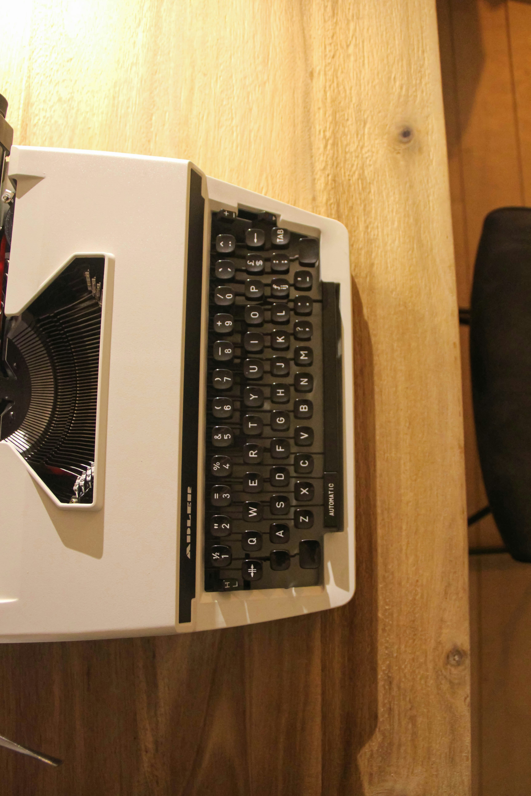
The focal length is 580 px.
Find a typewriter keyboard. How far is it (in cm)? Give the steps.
Pixel: (271, 407)
Edge pixels: (267, 213), (271, 586)
Apparent span = sqrt((271 - 267)^2 + (586 - 213)^2) = 373 px
Actual span ≈ 24.9 cm
Distance = focal length * actual span / apparent span = 580 * 24.9 / 373 = 38.7 cm
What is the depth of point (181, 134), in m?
0.438
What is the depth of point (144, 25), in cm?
43.7
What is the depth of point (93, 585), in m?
0.315
